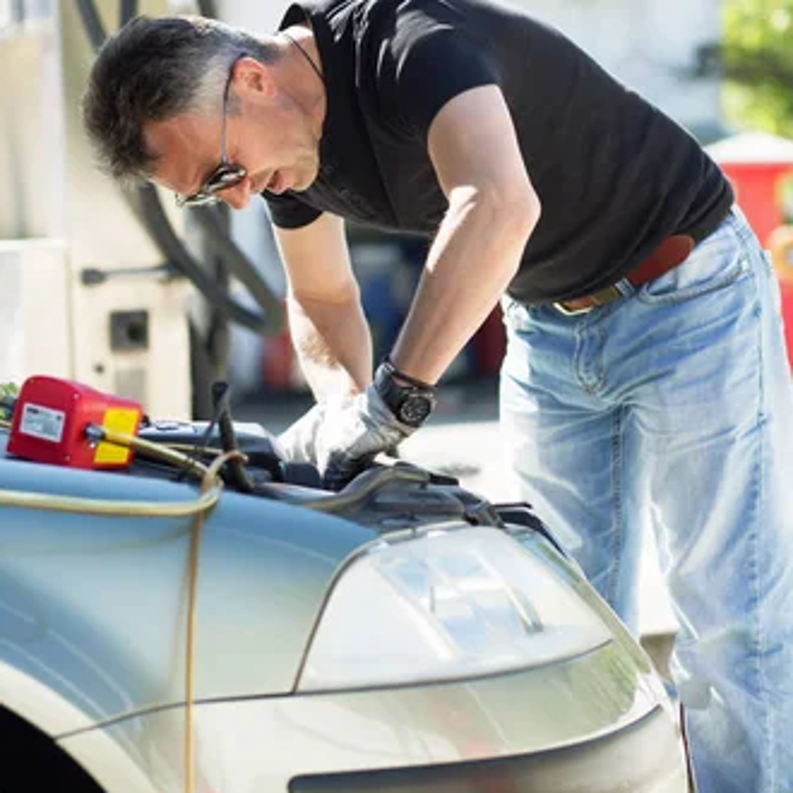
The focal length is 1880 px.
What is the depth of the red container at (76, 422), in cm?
249.0
